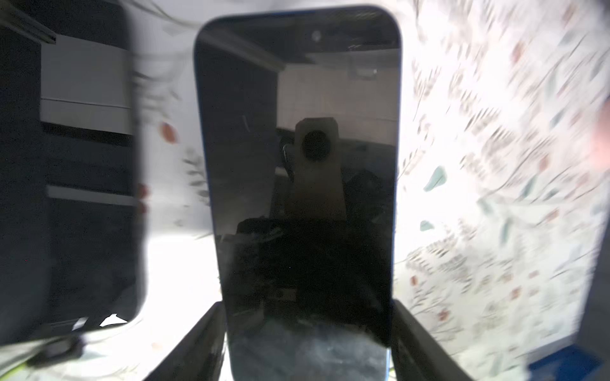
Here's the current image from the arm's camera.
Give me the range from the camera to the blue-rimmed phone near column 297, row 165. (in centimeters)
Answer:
7.2 centimeters
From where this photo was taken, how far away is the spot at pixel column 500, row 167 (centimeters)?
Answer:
21.4 centimeters
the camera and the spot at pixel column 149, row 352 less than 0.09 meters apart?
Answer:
No
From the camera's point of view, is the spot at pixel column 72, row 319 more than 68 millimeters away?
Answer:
Yes
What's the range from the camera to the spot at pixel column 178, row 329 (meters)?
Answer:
0.126 meters
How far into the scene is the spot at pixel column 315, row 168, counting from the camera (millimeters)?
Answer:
72 millimeters
